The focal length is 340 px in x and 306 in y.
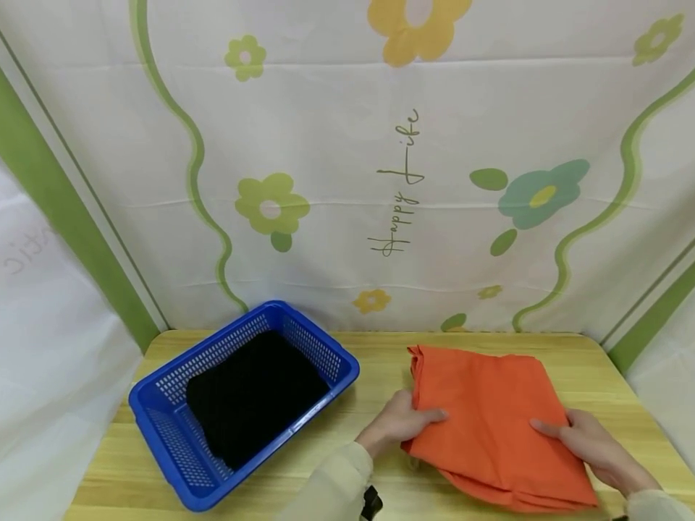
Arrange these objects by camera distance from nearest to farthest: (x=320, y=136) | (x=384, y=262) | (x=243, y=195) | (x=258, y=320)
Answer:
(x=320, y=136) < (x=243, y=195) < (x=384, y=262) < (x=258, y=320)

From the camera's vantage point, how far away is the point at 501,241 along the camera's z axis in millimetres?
602

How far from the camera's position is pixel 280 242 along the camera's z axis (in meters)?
0.588

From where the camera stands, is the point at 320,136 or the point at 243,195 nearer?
the point at 320,136

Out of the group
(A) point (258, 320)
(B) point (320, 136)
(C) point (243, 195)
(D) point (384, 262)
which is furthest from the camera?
(A) point (258, 320)

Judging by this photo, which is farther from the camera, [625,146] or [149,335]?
[149,335]

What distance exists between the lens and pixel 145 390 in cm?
56.8

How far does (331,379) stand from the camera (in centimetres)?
65.3

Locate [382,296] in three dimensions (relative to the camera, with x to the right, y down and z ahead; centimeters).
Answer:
(7.1, 8.3, 71.8)

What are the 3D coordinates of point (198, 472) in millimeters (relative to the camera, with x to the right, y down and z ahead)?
(-239, 378, 516)

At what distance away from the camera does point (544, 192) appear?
535 millimetres

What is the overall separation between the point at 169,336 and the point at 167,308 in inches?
4.46

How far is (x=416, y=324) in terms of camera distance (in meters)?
0.794

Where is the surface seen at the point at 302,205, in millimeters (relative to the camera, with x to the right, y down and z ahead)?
(-74, -100, 540)

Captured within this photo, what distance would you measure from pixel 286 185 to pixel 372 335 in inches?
17.60

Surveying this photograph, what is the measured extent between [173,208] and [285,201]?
198 mm

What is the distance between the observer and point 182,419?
2.018ft

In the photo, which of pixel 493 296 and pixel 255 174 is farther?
pixel 493 296

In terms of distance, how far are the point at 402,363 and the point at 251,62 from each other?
0.645 m

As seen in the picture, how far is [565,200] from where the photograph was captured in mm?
558

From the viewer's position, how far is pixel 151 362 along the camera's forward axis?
0.747 meters

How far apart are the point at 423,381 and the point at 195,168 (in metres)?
0.519

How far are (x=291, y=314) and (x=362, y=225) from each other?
0.271 meters
